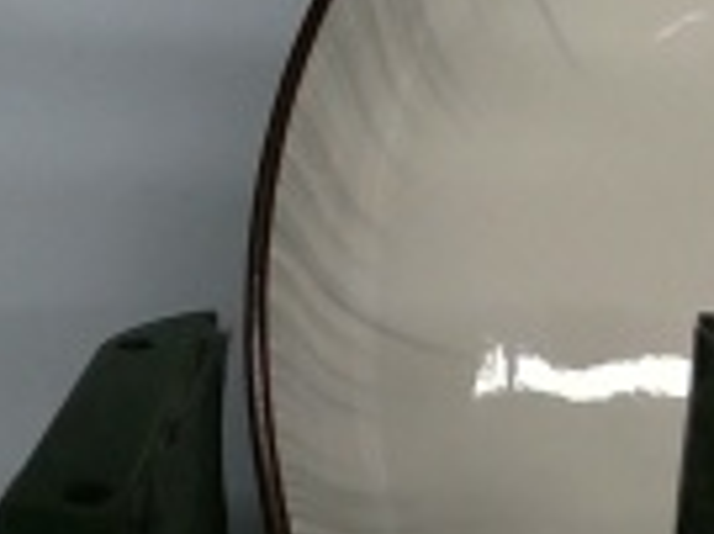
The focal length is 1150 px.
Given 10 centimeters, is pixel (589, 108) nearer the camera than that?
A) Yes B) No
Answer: B
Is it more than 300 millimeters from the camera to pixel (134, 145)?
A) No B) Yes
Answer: A
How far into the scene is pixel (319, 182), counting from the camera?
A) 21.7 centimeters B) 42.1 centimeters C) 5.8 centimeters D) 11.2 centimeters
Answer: D
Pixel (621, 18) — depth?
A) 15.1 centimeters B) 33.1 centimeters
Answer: A
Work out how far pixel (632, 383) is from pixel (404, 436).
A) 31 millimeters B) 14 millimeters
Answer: A
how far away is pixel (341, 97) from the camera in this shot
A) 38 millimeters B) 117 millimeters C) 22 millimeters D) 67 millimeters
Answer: B
